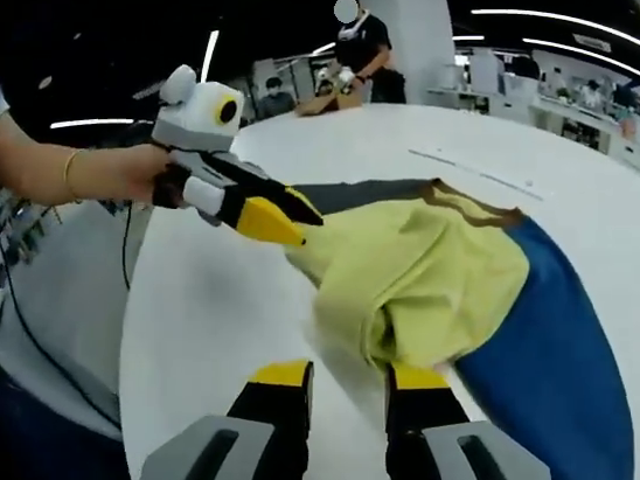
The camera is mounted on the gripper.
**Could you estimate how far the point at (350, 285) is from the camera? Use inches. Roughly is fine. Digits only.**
6

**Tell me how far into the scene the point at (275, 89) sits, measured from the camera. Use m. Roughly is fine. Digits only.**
2.56

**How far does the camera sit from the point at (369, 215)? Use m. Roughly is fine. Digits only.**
0.29

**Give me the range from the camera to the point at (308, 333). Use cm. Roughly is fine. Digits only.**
18

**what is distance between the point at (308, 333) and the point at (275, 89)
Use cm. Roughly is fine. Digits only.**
309

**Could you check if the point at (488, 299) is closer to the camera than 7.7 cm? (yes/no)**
no

